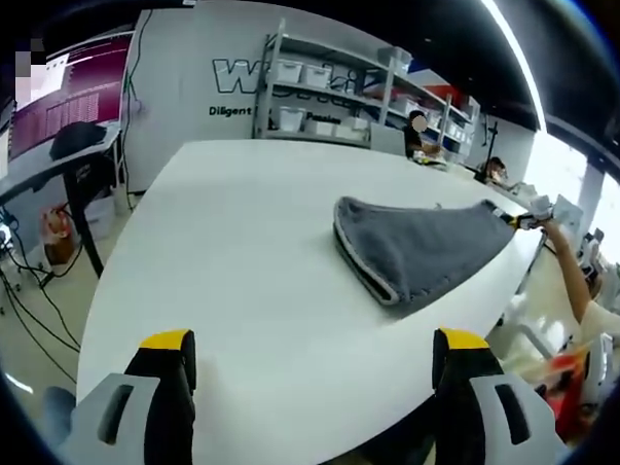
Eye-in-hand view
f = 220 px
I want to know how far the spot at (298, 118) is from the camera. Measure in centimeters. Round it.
223 cm.
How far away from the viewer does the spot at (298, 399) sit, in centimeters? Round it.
11 cm.
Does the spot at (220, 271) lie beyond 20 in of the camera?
No.
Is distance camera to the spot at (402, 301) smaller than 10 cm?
No.
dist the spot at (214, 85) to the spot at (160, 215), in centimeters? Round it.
256 cm.
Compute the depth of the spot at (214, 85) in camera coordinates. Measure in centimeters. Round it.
196 cm.
